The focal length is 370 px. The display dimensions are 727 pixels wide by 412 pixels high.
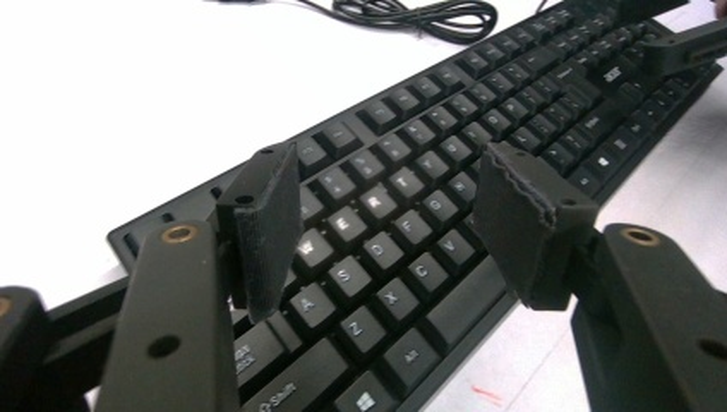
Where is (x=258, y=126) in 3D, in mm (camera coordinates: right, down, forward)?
(-59, -45, 207)

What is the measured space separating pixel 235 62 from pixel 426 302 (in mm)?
183

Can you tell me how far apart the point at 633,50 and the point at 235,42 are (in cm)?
29.7

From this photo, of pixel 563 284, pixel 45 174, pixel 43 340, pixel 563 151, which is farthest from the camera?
pixel 563 151

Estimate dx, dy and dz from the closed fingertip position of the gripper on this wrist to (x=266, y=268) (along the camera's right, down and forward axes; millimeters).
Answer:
(-27, 19, -24)

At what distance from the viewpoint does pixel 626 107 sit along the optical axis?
250 millimetres

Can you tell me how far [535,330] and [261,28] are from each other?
0.247 m

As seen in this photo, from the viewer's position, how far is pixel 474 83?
23.0 cm

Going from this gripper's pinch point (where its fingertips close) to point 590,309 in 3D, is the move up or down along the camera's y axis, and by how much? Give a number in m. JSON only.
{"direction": "down", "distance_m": 0.025}

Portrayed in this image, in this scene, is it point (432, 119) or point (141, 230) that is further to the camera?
point (432, 119)

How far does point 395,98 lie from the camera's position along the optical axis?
0.207 meters

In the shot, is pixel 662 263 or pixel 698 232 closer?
pixel 662 263

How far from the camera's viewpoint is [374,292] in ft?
0.503

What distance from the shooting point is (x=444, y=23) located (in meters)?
0.284

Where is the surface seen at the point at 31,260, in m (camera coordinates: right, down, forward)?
(-0.136, 0.022, 0.151)

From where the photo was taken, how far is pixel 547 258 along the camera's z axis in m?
0.082

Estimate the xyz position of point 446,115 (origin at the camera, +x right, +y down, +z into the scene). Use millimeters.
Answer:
(46, -50, 206)

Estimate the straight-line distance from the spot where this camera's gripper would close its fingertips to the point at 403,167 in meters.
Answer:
0.078

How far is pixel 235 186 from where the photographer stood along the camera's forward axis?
0.087m

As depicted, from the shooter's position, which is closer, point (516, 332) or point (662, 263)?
point (662, 263)

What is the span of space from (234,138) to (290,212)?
0.114 metres

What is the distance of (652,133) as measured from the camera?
0.793 feet

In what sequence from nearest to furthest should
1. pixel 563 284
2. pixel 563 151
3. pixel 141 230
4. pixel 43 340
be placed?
pixel 43 340 → pixel 563 284 → pixel 141 230 → pixel 563 151

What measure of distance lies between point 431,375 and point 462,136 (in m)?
0.123

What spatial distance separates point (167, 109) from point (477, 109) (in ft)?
0.568

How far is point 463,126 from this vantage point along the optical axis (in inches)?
8.37

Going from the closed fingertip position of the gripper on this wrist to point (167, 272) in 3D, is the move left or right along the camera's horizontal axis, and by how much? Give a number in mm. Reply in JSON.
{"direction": "left", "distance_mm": 40}
